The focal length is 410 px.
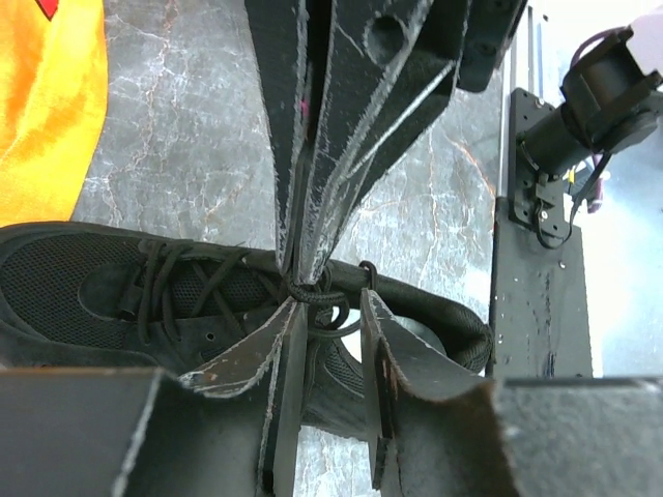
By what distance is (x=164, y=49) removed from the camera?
0.339 meters

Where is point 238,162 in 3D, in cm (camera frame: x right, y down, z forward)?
(-7.9, -7.1, 32.6)

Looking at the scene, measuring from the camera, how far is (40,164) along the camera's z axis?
0.262 metres

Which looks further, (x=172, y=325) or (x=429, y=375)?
(x=172, y=325)

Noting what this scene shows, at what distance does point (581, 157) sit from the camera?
0.414 metres

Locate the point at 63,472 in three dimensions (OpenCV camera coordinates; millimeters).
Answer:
(-20, 16, 29)

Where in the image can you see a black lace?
(312, 293)

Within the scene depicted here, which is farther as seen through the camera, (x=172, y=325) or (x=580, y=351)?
(x=580, y=351)

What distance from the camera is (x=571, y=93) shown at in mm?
381

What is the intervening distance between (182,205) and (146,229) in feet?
0.102

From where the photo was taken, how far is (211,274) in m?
0.192

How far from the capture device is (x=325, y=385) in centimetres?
19.6

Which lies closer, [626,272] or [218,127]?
[218,127]

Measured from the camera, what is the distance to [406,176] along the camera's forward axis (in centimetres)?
38.8

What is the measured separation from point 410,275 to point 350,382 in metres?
0.166

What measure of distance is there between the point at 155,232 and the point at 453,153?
0.985 ft

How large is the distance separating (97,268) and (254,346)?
0.137 m

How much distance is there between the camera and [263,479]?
7.3cm
